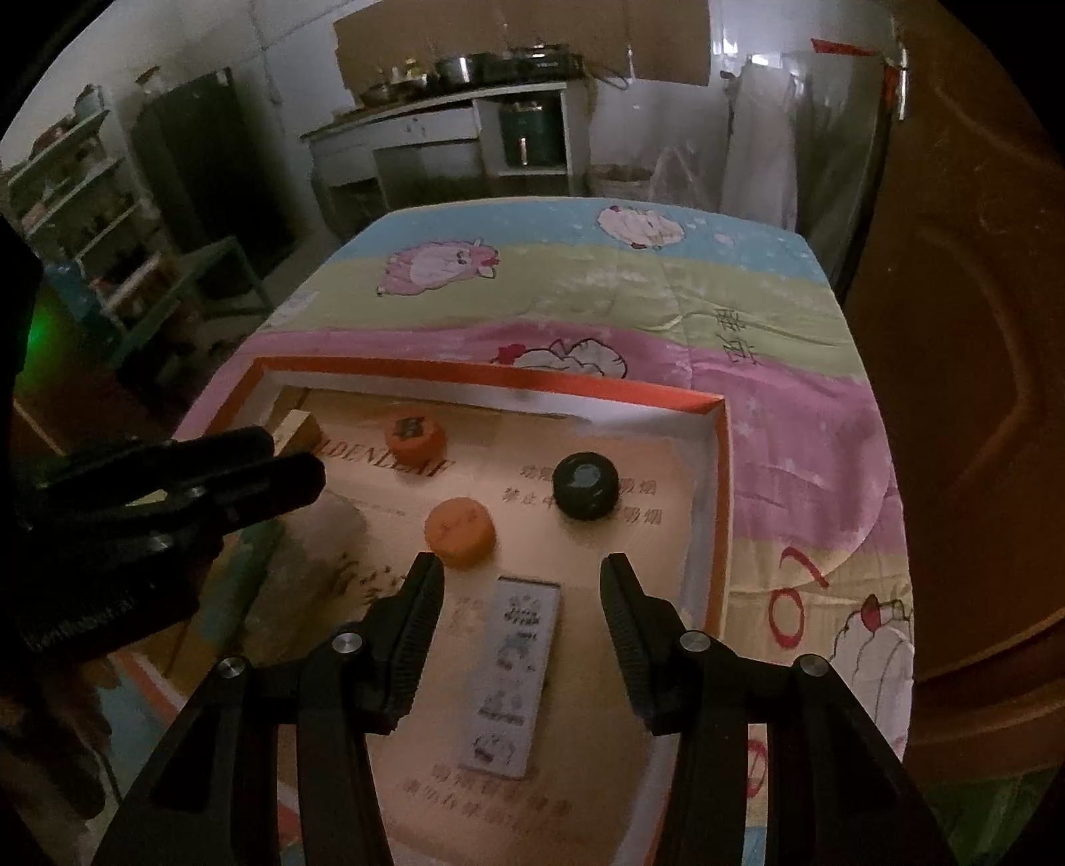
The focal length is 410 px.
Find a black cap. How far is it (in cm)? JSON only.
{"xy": [586, 485], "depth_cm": 17.6}
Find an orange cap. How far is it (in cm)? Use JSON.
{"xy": [461, 531], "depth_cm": 16.9}
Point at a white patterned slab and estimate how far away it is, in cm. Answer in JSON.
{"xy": [510, 680], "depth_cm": 13.3}
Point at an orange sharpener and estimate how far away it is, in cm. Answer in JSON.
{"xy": [415, 440], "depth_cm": 20.4}
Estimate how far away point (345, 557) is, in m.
0.182
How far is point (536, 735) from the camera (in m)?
0.131
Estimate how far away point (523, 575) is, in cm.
16.8
